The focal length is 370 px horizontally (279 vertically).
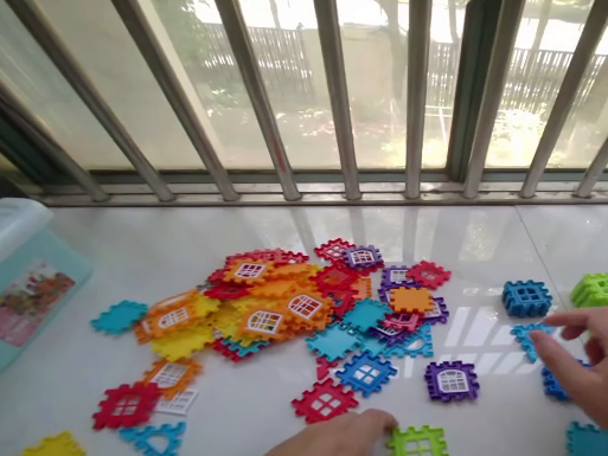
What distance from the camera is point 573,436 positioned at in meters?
0.242

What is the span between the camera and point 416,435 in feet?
0.930

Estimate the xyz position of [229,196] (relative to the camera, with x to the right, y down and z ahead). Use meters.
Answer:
(-0.109, -0.060, 0.681)

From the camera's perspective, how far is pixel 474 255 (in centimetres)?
74.1

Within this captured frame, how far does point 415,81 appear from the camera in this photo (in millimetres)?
486

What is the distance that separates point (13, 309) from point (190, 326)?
0.175 metres

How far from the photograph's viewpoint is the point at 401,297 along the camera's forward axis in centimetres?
41.7

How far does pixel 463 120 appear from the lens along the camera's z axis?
57.0 cm

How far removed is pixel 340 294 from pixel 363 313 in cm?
4.6

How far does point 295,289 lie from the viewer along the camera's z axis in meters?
0.440

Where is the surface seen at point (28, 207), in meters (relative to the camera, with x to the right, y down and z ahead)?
(-0.279, -0.018, 0.513)

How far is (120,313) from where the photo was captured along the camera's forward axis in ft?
1.627

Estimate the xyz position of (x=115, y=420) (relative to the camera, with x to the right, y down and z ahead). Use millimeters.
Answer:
(-176, 241, 372)

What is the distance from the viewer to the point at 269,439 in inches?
12.47
